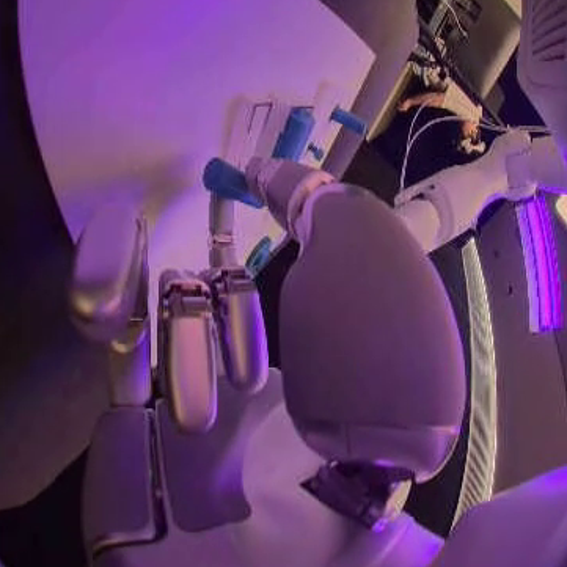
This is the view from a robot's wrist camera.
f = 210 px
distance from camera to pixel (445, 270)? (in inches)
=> Estimated at 76.3 in.
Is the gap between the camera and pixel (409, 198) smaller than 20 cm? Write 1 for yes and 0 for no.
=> 0
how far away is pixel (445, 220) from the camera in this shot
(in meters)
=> Around 0.322 m.
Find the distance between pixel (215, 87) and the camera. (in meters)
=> Its depth is about 0.092 m.
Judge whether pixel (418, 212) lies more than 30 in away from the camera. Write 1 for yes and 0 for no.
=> 0
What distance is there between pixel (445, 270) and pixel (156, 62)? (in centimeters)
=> roughly 260.6 cm
